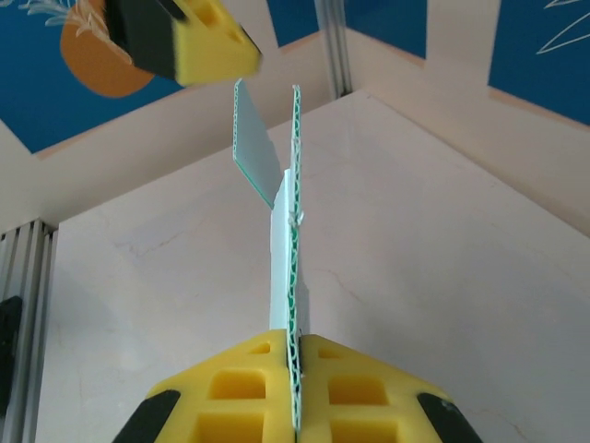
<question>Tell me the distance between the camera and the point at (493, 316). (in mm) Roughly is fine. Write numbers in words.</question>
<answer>Four hundred one millimetres</answer>
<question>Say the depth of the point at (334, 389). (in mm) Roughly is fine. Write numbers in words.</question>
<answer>Seventy-one millimetres</answer>
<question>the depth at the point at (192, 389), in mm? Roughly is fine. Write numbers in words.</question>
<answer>Sixty-three millimetres</answer>
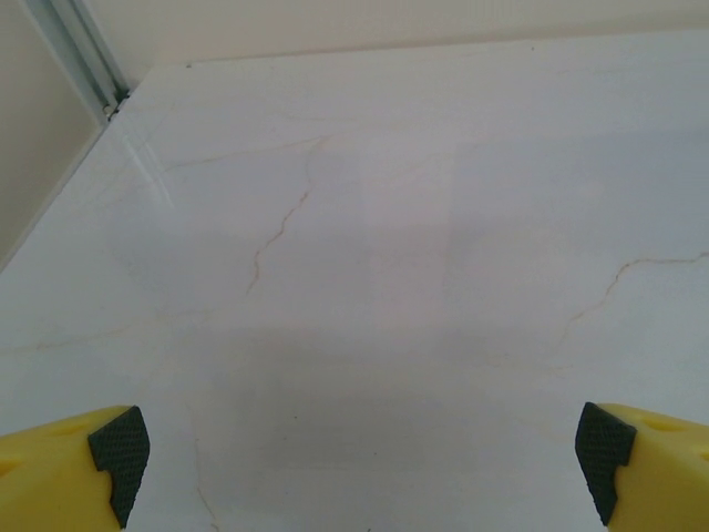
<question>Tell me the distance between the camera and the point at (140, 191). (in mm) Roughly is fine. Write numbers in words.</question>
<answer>Three hundred forty-one millimetres</answer>
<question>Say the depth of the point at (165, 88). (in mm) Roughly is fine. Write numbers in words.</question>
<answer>Four hundred forty-five millimetres</answer>
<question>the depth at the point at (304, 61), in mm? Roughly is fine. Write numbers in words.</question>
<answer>Four hundred fifty-one millimetres</answer>
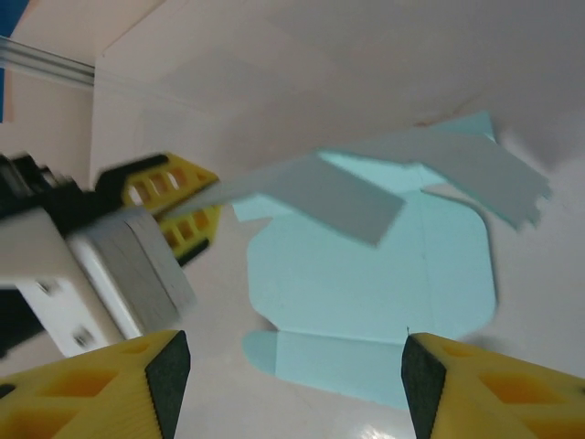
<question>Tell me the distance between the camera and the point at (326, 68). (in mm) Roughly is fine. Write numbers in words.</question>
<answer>Two hundred ninety-three millimetres</answer>
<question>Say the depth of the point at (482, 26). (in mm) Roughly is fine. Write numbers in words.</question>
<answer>Two hundred twelve millimetres</answer>
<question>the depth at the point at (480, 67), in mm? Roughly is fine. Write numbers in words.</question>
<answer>Two hundred twelve millimetres</answer>
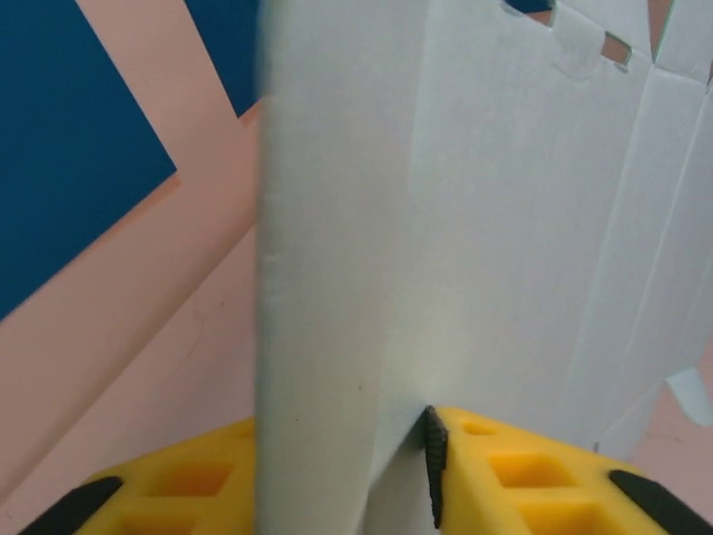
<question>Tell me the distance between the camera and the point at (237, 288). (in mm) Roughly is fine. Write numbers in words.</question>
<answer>Five hundred thirty-nine millimetres</answer>
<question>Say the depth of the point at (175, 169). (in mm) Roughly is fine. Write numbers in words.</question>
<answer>Five hundred twenty millimetres</answer>
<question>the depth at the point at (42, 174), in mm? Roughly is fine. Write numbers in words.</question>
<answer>Three hundred ninety-nine millimetres</answer>
